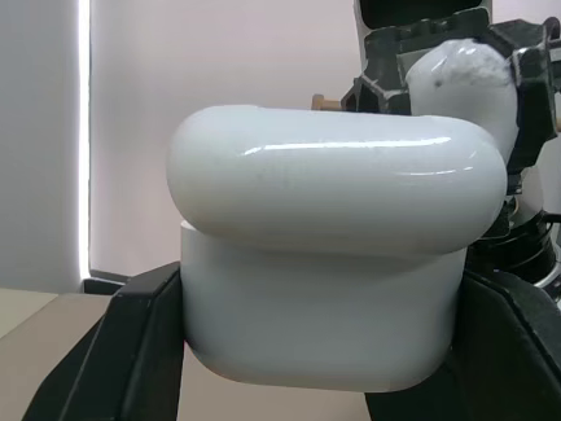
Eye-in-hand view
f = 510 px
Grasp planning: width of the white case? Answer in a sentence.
It's about 4.8 cm across.
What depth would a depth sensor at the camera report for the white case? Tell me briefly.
Roughly 7.7 cm.
